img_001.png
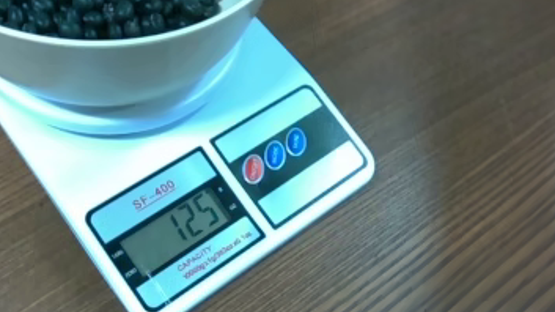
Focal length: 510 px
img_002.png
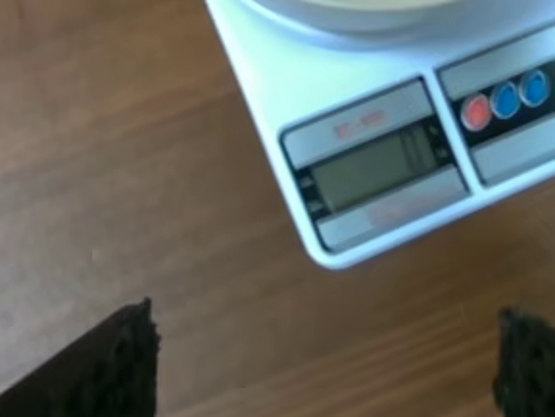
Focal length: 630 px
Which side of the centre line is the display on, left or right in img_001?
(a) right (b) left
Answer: (b) left
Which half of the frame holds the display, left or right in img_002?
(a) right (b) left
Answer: (a) right
